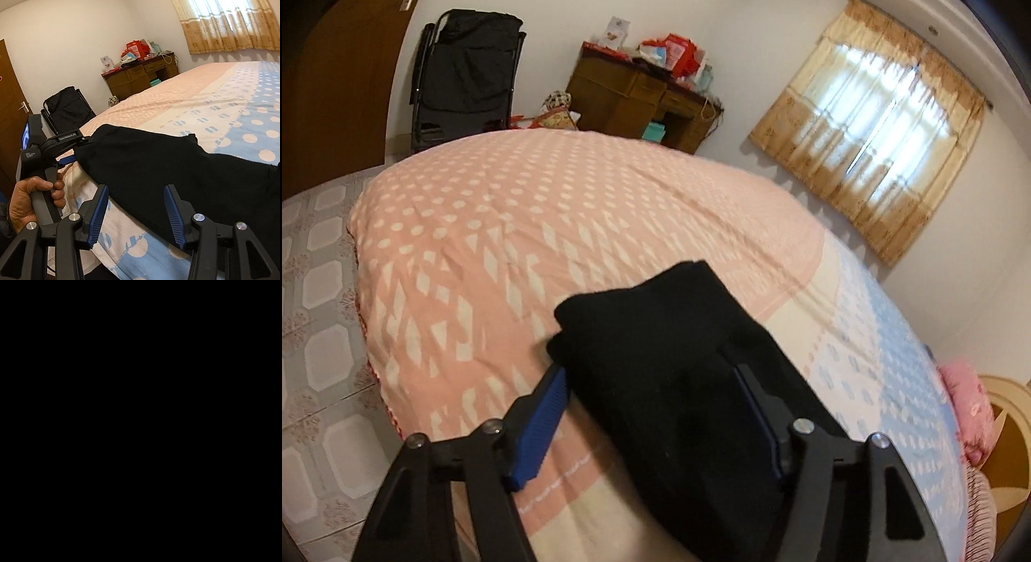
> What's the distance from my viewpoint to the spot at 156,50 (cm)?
It's about 234.4 centimeters away.
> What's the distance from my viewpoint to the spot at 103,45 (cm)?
It's about 199.5 centimeters away.
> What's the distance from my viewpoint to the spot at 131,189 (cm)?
It's about 22.1 centimeters away.
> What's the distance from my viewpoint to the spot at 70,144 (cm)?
It's about 21.7 centimeters away.
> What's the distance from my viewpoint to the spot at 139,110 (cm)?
It's about 52.6 centimeters away.
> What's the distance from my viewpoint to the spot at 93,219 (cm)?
It's about 7.4 centimeters away.
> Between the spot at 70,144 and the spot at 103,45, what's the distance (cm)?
They're about 237.3 centimeters apart.
